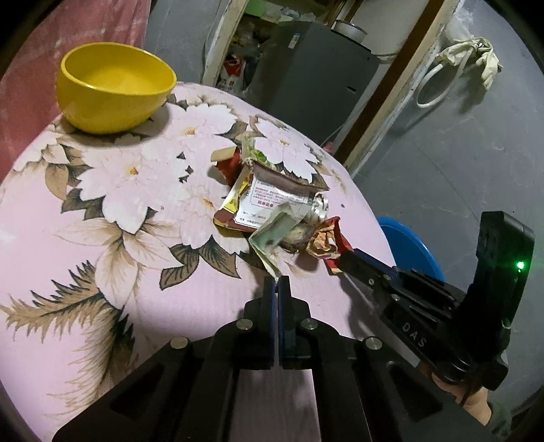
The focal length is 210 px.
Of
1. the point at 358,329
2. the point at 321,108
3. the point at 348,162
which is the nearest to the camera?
the point at 358,329

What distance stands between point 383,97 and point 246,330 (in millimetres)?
997

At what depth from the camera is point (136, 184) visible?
0.438ft

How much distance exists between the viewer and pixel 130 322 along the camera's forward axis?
0.08 meters

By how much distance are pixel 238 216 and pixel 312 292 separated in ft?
0.27

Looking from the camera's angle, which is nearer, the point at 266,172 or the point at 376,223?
the point at 266,172

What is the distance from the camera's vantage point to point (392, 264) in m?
0.25

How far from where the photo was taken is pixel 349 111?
3.422 feet

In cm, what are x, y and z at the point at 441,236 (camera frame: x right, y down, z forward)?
(64.3, 2.9, 60.8)

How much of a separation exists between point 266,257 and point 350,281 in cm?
8.8

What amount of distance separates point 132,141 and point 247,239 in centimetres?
14.6

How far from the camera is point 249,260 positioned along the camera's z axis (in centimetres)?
14.7

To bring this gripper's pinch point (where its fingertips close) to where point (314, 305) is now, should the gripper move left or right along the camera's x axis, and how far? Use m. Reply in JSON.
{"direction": "right", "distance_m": 0.032}

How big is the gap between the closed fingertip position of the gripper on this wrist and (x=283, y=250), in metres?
0.05

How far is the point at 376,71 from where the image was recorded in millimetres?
837

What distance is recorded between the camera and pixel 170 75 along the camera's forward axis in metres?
0.17

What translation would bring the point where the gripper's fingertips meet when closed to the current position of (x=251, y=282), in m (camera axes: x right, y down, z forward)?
(-0.014, 0.000, 0.004)

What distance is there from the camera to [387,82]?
0.65 m

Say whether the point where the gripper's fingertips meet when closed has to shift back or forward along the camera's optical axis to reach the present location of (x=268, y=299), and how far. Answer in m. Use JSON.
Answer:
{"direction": "back", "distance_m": 0.030}

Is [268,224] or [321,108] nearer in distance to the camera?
[268,224]

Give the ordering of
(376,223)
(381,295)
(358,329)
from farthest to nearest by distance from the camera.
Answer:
(376,223) → (358,329) → (381,295)

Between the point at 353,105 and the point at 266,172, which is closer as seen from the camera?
the point at 266,172

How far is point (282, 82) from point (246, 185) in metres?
0.97

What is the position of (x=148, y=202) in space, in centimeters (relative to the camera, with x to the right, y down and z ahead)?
(-9.0, -2.0, 13.1)

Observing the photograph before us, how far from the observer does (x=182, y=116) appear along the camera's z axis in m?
0.21

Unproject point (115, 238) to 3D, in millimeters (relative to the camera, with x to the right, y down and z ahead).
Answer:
(-95, 6, 101)

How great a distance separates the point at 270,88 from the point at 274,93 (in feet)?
0.27
